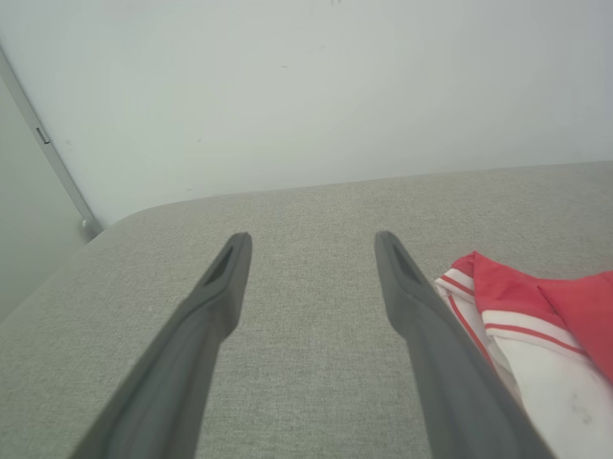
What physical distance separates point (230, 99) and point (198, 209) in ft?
0.89

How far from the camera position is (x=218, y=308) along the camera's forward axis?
8.1 cm

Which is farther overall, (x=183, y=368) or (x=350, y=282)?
(x=350, y=282)

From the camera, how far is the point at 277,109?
24.61 inches

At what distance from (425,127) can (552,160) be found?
28.0 centimetres

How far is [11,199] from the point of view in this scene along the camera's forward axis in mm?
641

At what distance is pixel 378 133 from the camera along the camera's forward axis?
0.62 m

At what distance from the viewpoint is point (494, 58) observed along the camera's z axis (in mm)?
524

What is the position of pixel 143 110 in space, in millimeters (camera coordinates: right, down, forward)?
(-340, -250, 663)

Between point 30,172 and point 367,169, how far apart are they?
2.379 ft

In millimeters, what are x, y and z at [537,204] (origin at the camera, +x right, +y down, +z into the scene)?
(256, -27, 329)

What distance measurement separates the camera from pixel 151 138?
2.287 ft

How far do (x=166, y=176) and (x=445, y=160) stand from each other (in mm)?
627

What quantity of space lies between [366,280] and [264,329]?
0.10 meters

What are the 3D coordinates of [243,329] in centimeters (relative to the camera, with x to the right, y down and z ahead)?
(-4.9, 7.9, 25.4)

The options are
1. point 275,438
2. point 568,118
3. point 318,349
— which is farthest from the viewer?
point 568,118

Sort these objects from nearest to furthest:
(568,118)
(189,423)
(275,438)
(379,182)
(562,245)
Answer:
(189,423), (275,438), (562,245), (379,182), (568,118)

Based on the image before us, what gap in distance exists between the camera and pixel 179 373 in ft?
0.21

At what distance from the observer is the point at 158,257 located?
37.1 cm

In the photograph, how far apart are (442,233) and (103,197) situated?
0.82 metres

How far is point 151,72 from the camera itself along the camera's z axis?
61.5 cm

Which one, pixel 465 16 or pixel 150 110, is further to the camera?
pixel 150 110

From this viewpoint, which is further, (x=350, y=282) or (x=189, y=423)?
(x=350, y=282)
